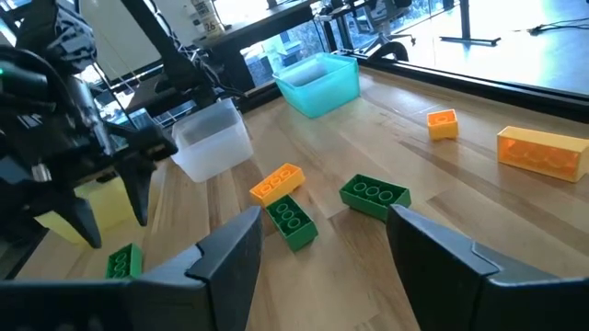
> For a narrow frame that holds only half the photo, left or right, which half should go in so the orange-yellow block at column 550, row 154 is included?
right
> Within the frame, could more equal-width items be lined up side by side to the right of the orange-yellow block at column 550, row 154 than to its left?
no
> From the camera's view, which way would the orange-red block at column 443, row 122 have to be slid to move it away from the gripper, right or left?
right
